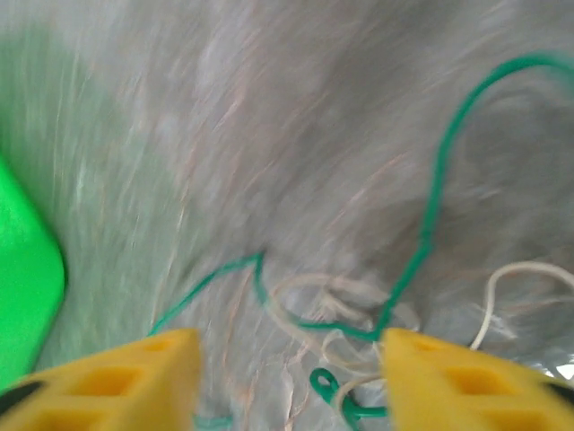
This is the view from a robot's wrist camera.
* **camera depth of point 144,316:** 0.210 meters
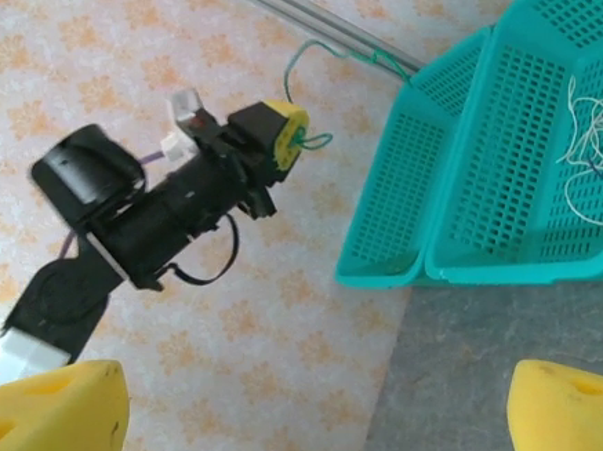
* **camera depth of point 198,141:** 0.457 meters
